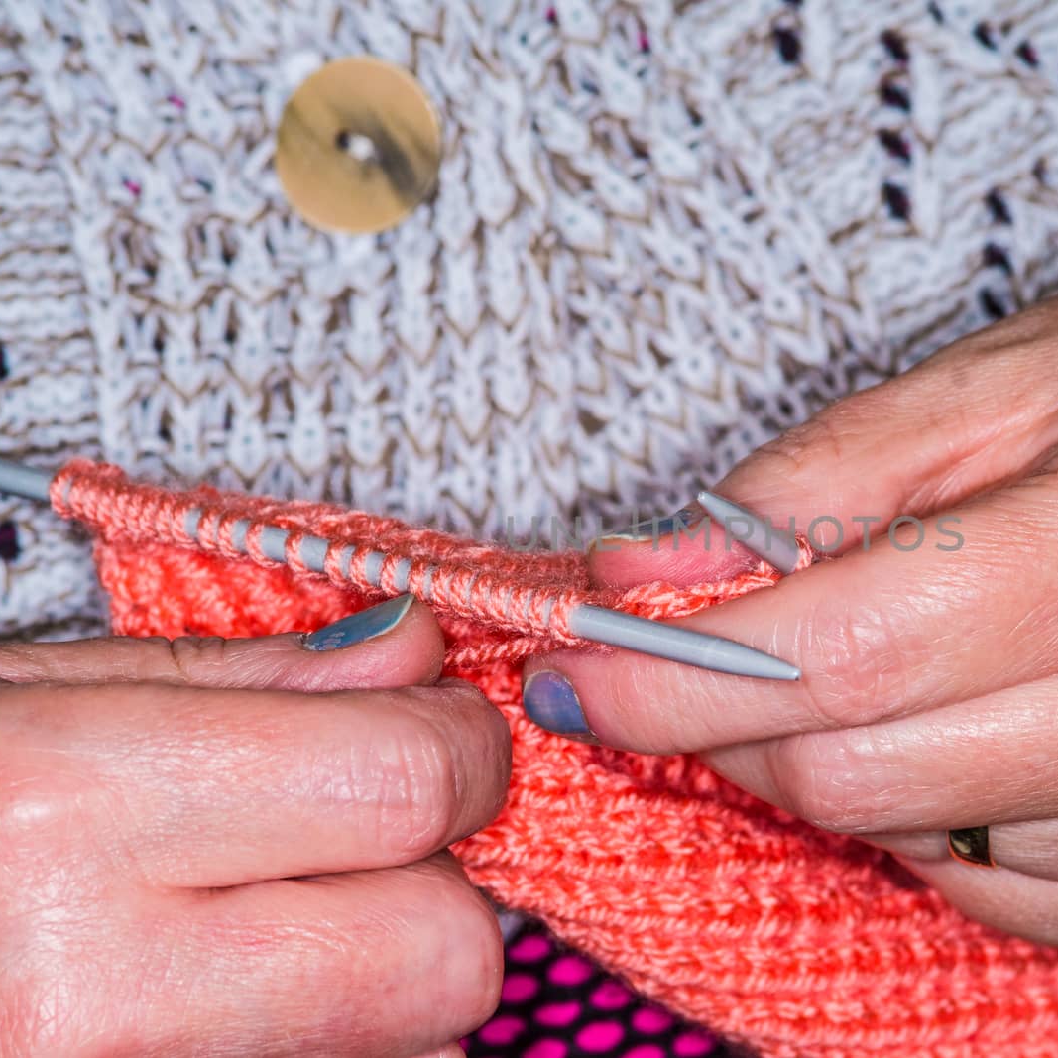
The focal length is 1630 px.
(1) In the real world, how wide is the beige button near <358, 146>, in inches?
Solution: Roughly 0.9 inches.
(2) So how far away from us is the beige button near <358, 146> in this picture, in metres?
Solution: Approximately 0.215 metres.
